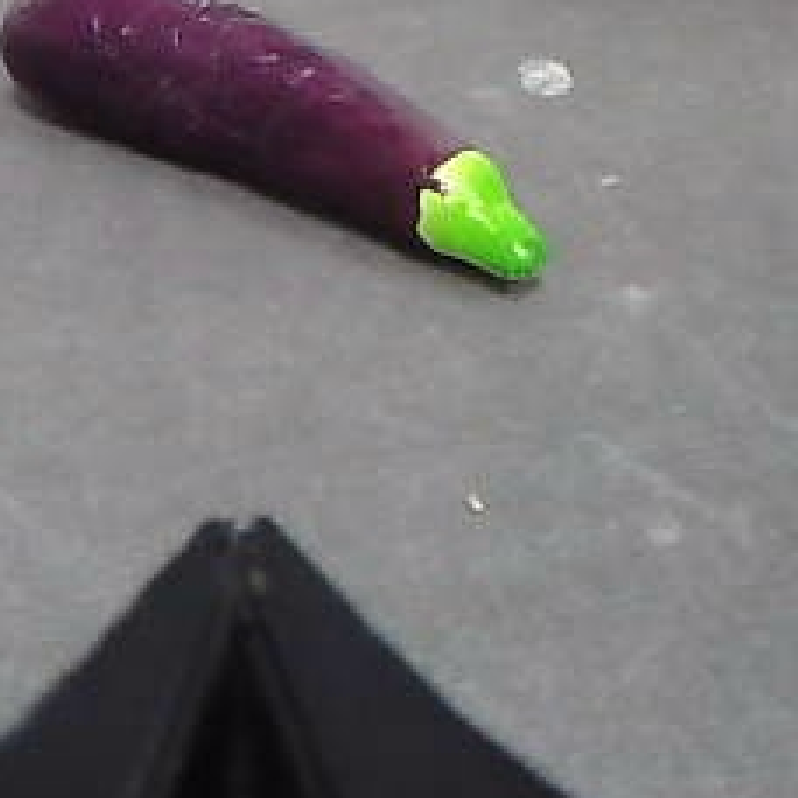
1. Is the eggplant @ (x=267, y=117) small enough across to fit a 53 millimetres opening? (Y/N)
Y
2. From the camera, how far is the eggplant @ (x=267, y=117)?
I'd say 387 millimetres.
